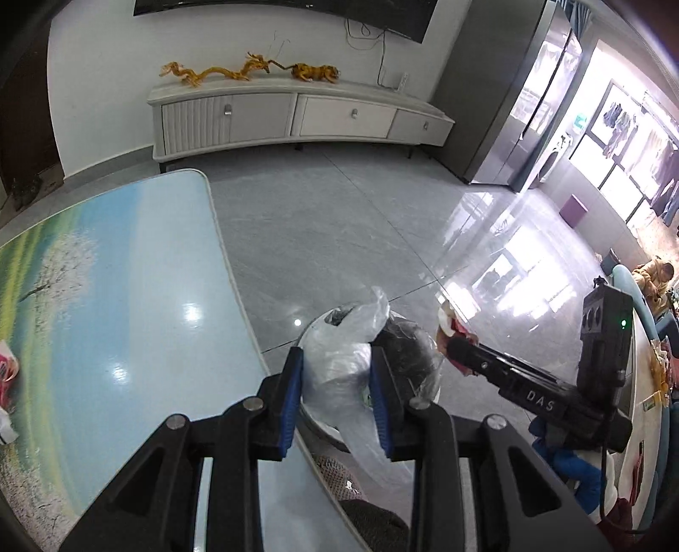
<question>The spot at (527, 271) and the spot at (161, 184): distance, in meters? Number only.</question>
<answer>1.64</answer>
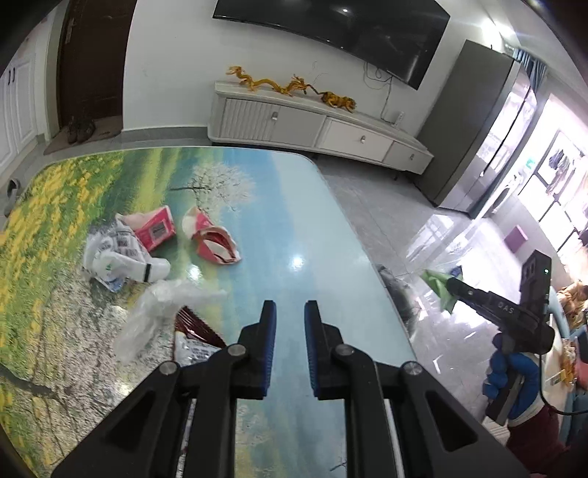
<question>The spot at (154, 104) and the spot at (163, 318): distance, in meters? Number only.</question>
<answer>1.43</answer>
